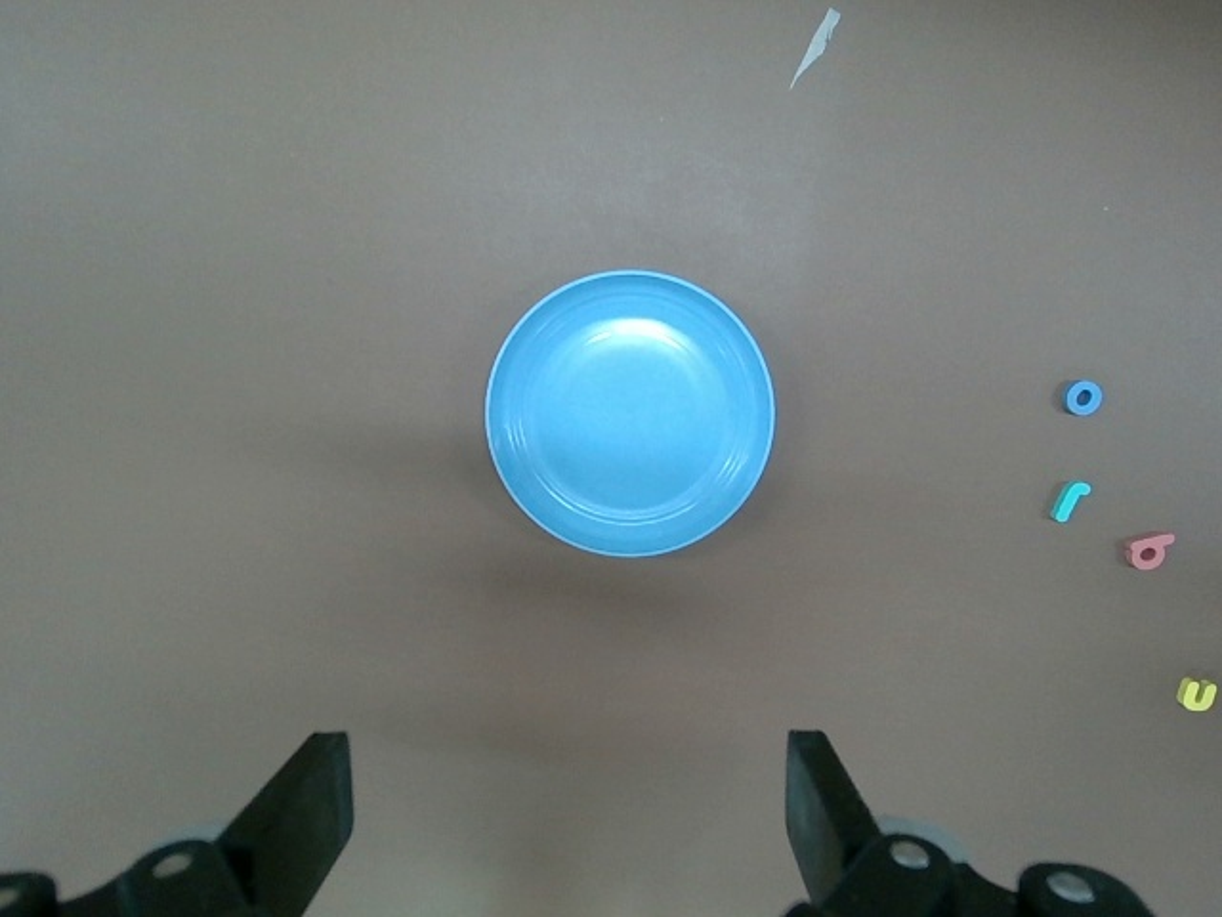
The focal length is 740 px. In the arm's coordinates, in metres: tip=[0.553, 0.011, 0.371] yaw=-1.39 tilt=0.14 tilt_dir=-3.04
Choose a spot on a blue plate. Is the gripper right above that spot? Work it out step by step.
Blue plate: pixel (631, 413)
Going straight down, the gripper lands at: (607, 434)
Offset right in the picture ≈ 0.017 m
Offset up in the picture ≈ 0.014 m
Picture right, in the arm's axes = (cos(yaw), sin(yaw)) = (cos(-1.39), sin(-1.39)) = (0.180, -0.984)
Picture up, in the arm's axes = (-sin(yaw), cos(yaw)) = (0.984, 0.180)
Move = offset right · picture right + offset up · picture up = 0.017 · (0.180, -0.984) + 0.014 · (0.984, 0.180) = (0.017, -0.014) m
New position = tip + move = (0.553, 0.011) + (0.017, -0.014) = (0.570, -0.003) m
Length of the move = √(0.017² + (-0.014)²) = 0.022 m
Lined up (within 0.02 m)? 0.022 ≥ 0.02, so no
